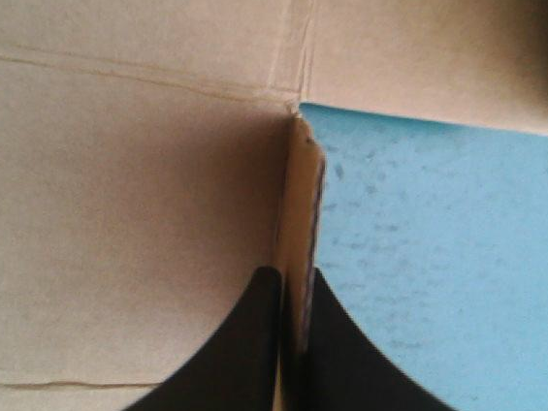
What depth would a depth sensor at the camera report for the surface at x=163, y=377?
178 mm

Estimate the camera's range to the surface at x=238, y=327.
90 mm

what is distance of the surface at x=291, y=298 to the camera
110 mm

